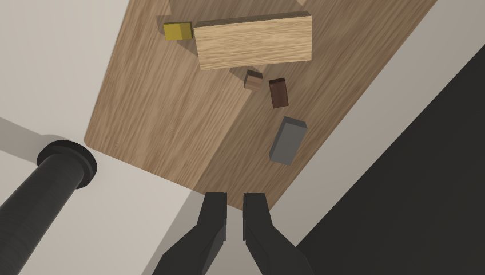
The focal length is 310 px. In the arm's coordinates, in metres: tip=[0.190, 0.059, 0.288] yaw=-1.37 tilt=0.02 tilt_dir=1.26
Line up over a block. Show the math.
Block: at (254, 40)
Spot straight below the gripper: (242, 47)
Gap right in the image ~ 0.014 m
Gap up in the image ~ 0.009 m
Image right, in the arm's axes = (cos(yaw), sin(yaw)) = (cos(-1.37), sin(-1.37)) = (0.199, -0.980)
Image up, in the arm's axes = (-sin(yaw), cos(yaw)) = (0.980, 0.199)
Move = gap right * image right + gap up * image up = 0.014 * (0.199, -0.980) + 0.009 * (0.980, 0.199) = (0.012, -0.012) m
Target = tip + move = (0.190, 0.059) + (0.012, -0.012) = (0.202, 0.047) m
Length of the move = sqrt(0.012**2 + (-0.012)**2) = 0.017 m
Lined up already (within 0.02 m)? 0.017 < 0.02, so yes
